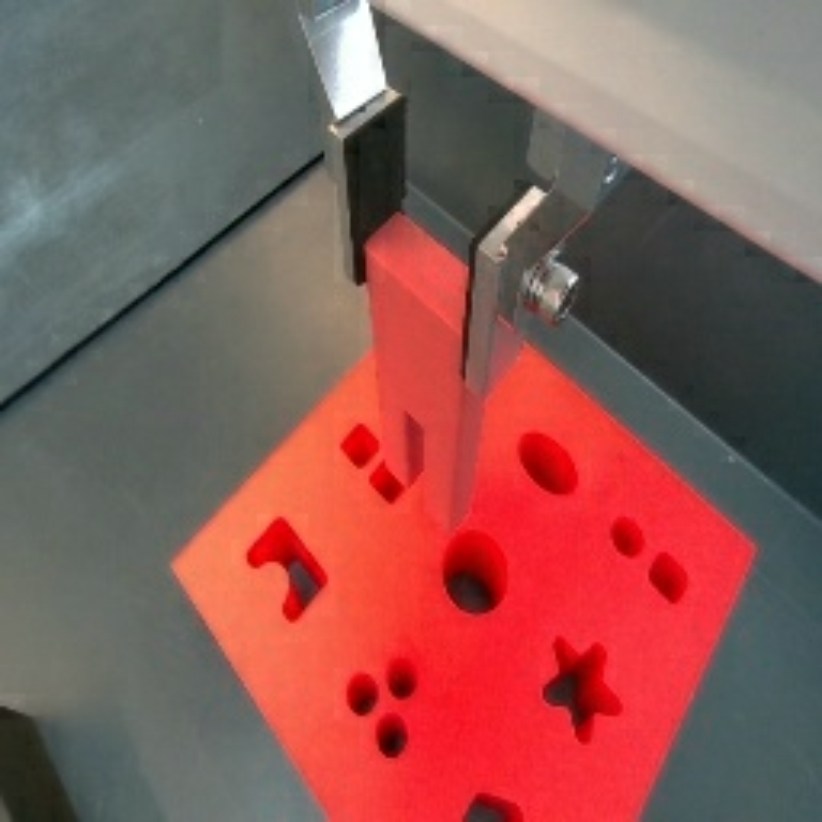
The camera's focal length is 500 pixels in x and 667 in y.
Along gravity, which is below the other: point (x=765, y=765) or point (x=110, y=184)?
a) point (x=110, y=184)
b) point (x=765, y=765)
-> b
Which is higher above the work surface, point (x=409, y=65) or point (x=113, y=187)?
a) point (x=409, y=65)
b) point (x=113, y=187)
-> a
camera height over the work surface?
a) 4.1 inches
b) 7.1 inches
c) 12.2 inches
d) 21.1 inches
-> c
